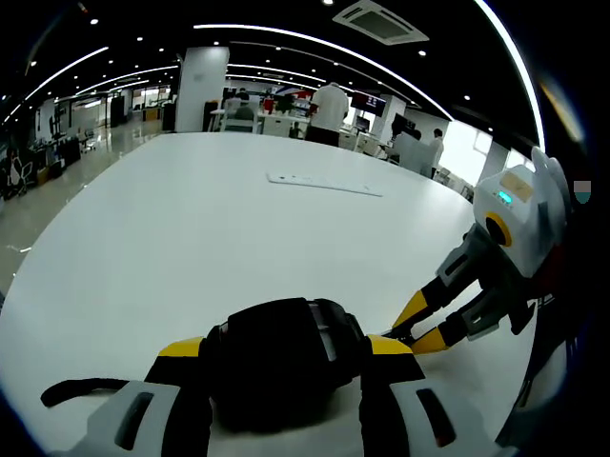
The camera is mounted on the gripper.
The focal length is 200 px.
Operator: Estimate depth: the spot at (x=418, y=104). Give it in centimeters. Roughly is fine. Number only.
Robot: 461
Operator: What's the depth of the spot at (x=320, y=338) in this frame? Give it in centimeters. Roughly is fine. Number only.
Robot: 8
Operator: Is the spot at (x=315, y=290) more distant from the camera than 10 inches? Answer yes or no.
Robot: No.
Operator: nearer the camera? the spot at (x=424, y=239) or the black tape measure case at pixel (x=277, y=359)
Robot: black tape measure case at pixel (x=277, y=359)
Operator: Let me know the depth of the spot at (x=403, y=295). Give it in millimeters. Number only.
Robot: 211
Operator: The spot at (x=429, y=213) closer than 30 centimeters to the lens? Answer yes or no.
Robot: No.
